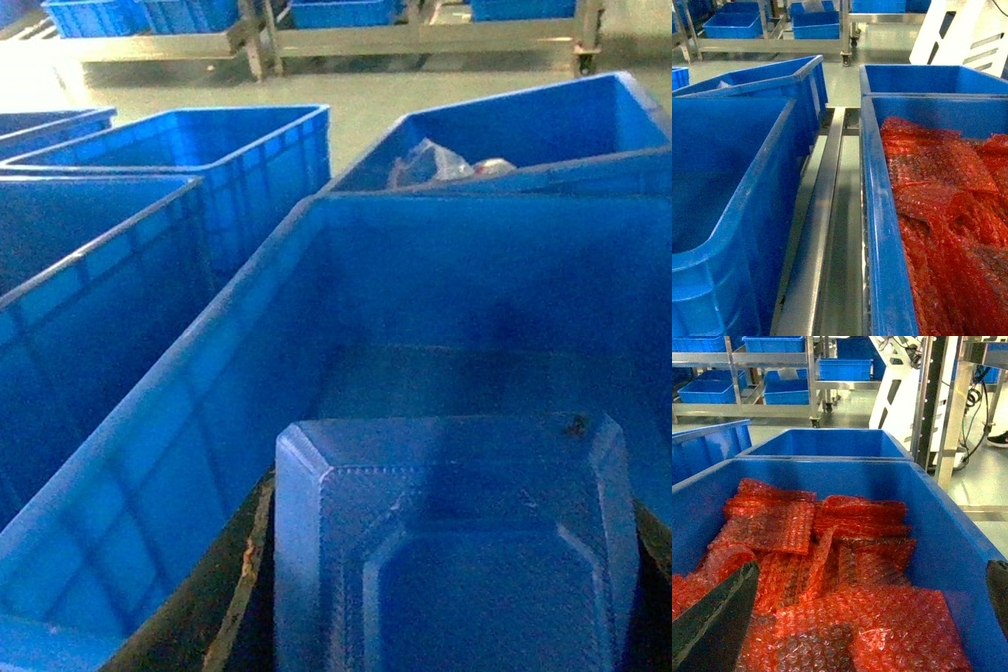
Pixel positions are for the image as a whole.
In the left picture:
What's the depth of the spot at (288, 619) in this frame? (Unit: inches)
2.5 inches
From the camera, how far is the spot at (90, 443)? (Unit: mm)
247 millimetres
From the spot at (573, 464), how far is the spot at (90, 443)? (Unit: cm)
22.6 centimetres
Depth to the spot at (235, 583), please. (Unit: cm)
7.3 centimetres
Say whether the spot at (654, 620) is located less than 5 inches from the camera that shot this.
yes
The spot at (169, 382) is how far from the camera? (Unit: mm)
289 millimetres
